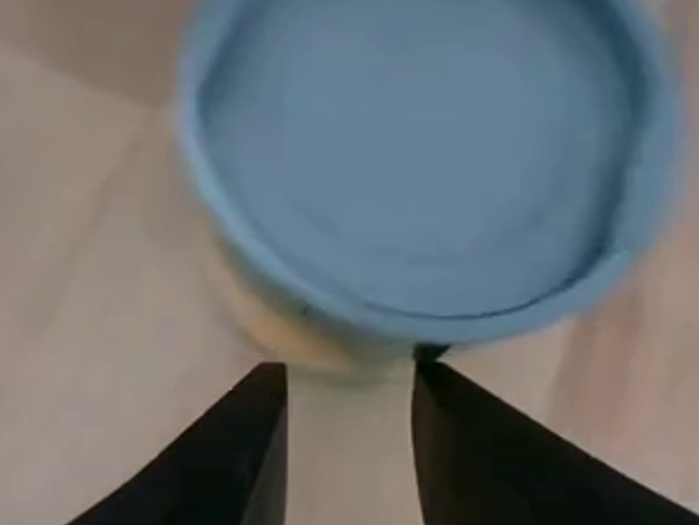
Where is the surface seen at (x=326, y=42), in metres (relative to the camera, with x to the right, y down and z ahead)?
(-0.003, -0.028, 0.097)

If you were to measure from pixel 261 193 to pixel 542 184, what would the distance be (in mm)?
36

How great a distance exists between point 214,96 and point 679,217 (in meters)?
0.113

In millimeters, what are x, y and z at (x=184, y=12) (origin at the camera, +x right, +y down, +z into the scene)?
(-35, -53, 157)

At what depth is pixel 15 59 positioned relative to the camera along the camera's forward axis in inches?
5.80

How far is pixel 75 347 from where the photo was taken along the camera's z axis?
0.134 metres

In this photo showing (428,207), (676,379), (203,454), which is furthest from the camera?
(676,379)

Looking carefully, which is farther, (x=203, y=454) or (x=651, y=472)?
(x=651, y=472)

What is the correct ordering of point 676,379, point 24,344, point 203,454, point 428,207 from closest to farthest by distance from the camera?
point 203,454
point 428,207
point 24,344
point 676,379

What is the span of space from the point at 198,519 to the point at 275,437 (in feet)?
0.069

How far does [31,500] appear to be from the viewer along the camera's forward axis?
12.5cm

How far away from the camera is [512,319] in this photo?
92 millimetres

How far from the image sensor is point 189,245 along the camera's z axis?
143mm

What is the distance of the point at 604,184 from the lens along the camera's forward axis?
0.332 feet

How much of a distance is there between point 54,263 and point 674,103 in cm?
10.6

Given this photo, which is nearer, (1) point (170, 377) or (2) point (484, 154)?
(2) point (484, 154)

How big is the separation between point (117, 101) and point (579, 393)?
0.354 feet

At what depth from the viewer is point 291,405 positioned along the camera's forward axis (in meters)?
0.138

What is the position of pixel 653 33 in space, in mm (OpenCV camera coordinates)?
(40, -30, 104)

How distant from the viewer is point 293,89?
95 millimetres

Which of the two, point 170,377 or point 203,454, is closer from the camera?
point 203,454

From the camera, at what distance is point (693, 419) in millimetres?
152

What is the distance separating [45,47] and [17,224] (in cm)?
3.9
